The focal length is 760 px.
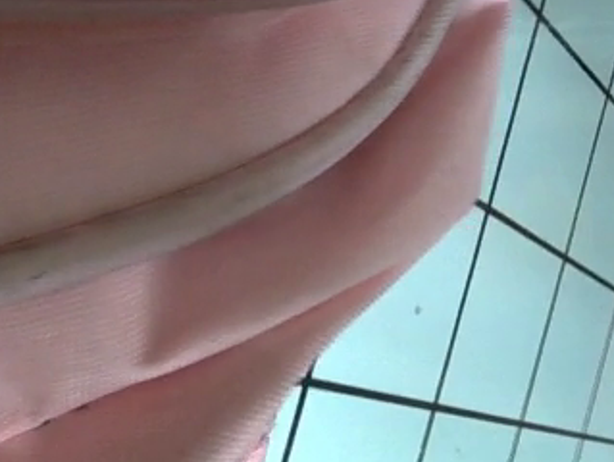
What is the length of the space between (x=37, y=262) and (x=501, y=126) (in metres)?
0.271

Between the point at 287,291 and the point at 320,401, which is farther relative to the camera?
the point at 320,401

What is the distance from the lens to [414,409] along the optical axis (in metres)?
0.357

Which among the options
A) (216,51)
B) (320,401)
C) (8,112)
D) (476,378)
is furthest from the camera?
(476,378)

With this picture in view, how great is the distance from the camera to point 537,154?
0.412 metres

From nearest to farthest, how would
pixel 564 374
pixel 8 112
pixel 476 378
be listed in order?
pixel 8 112 < pixel 476 378 < pixel 564 374

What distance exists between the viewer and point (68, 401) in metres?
0.174

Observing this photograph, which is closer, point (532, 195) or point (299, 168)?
point (299, 168)

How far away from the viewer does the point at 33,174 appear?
0.164m

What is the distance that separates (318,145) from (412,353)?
0.515ft

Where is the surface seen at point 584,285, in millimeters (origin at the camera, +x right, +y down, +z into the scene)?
(170, 35, 482)

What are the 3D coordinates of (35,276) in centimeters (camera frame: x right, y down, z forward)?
(-6.0, 1.0, 16.4)

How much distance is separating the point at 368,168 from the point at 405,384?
0.140 meters

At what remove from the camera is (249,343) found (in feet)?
0.680

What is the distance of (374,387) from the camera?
331 millimetres

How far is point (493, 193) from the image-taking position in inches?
15.07

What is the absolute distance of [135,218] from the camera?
0.182 m

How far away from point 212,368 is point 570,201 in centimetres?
31.2

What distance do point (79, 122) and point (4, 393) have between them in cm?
6.4

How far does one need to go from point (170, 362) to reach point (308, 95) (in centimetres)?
8.5

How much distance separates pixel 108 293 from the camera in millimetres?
181

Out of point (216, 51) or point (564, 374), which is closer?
point (216, 51)

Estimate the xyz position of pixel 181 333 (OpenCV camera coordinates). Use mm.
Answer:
(-32, 27, 194)
